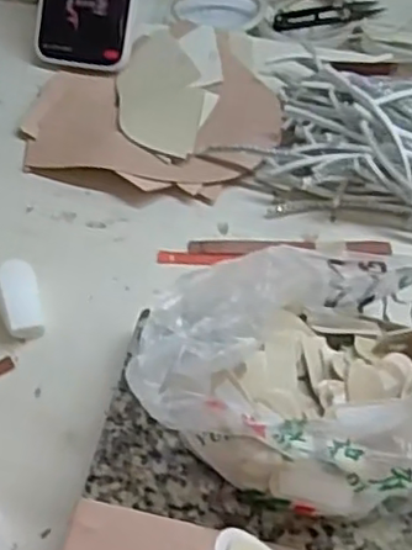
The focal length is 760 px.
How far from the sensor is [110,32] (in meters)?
0.606

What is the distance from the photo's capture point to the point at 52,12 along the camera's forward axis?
0.617 metres

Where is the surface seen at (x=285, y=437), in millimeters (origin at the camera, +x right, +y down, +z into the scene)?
(36, 74, 352)

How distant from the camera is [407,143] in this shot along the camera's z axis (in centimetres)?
53.1

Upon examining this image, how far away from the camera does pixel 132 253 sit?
0.501m

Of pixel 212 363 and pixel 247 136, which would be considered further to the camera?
pixel 247 136

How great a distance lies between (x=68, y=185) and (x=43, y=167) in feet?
0.087

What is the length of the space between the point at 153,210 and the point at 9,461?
20.2cm

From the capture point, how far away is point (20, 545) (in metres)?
0.378

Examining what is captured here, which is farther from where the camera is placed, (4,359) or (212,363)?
(4,359)

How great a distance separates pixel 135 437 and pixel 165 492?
3.3 centimetres

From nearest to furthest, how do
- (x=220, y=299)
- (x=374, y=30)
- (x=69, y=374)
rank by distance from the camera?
1. (x=220, y=299)
2. (x=69, y=374)
3. (x=374, y=30)

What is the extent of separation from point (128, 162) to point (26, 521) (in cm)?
26.2

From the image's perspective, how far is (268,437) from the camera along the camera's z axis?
0.352 m

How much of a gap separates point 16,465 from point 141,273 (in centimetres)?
14.8

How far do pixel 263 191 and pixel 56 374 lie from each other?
0.663 feet

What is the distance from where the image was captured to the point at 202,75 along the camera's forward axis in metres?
0.597

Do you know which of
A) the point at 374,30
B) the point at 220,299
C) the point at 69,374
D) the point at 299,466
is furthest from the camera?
the point at 374,30

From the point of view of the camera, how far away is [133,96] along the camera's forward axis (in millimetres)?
592

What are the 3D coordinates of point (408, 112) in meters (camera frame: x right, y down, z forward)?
(0.140, -0.113, 0.542)

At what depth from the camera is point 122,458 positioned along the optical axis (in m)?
0.385

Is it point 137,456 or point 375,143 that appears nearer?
point 137,456

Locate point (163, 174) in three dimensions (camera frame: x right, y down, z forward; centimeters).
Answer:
(-3.0, -7.1, 53.5)
